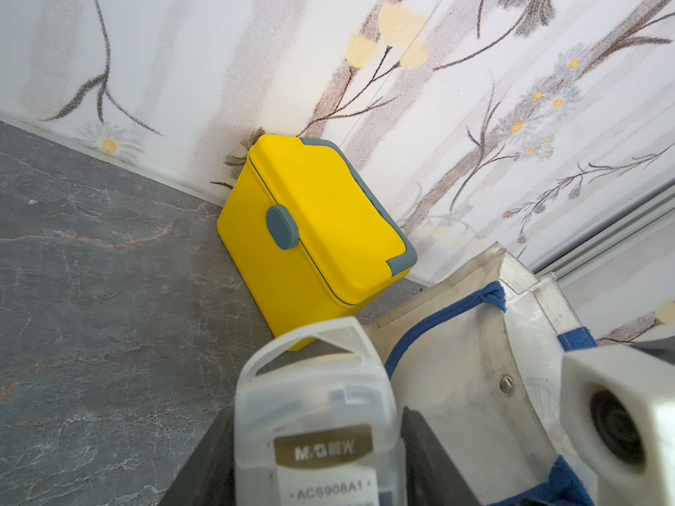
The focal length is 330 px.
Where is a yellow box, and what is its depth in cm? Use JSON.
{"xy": [314, 241], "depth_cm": 33.9}
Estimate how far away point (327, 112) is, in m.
0.476
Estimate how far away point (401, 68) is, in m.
0.451
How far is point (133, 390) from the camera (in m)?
0.299
